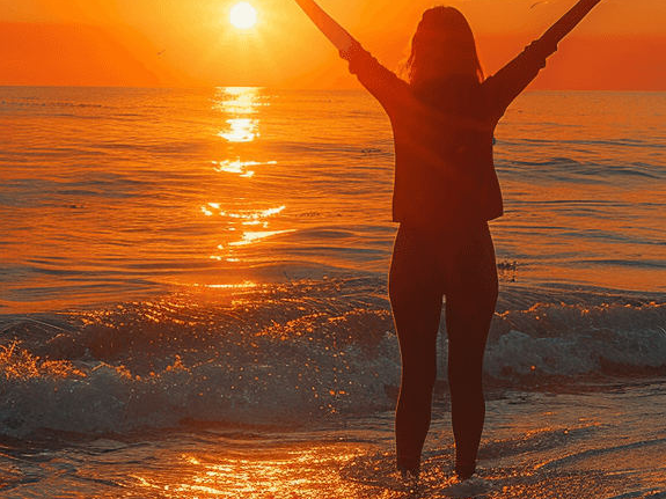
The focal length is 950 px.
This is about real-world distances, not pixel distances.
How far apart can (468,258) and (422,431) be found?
116 centimetres

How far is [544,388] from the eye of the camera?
9.45 m

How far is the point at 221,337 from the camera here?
10.5 m

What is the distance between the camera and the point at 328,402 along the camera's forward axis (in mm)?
9178

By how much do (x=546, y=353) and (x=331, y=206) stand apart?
12.8 m

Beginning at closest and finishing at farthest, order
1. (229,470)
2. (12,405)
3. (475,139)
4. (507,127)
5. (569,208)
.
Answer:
1. (475,139)
2. (229,470)
3. (12,405)
4. (569,208)
5. (507,127)

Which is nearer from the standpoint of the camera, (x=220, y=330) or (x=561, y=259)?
(x=220, y=330)

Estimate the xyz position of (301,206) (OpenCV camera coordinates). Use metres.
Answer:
(-0.69, -1.03, 22.65)

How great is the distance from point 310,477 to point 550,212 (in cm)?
1526

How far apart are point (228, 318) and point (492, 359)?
10.00 feet

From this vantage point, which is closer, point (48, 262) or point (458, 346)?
point (458, 346)

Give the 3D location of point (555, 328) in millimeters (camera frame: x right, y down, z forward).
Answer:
(2563, 908, 10795)

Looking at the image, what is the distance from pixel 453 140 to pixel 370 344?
5.56 metres

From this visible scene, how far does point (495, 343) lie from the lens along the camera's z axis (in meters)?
10.4

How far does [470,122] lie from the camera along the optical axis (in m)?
5.07

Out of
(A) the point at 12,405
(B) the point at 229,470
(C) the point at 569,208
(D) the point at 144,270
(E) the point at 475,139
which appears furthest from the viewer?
(C) the point at 569,208

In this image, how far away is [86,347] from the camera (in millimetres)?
10527

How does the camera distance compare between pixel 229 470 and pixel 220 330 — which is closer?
pixel 229 470

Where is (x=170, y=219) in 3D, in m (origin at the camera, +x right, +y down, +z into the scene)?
(-3.33, -0.66, 20.46)

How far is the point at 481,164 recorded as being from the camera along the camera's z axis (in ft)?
16.9

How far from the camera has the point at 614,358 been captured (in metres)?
10.5

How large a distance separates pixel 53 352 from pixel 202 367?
6.46 feet

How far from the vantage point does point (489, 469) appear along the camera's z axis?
6.68 m
